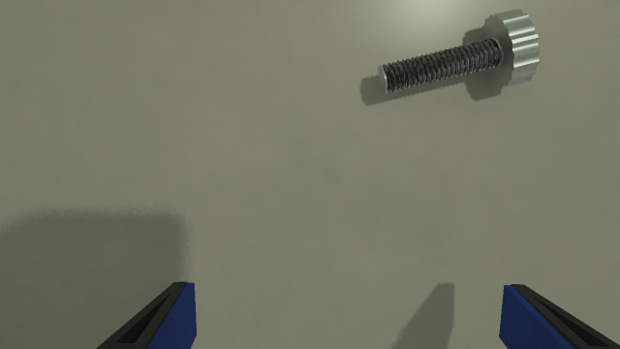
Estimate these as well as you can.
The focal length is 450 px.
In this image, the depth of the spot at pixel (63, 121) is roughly 0.129m.
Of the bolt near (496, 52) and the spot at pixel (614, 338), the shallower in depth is the bolt near (496, 52).
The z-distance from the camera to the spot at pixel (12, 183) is 0.131m.
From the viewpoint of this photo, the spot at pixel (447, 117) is 0.132m away.
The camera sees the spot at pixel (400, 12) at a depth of 0.127m.
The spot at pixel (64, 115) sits 0.129m from the camera.
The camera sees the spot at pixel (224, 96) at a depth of 0.129m.
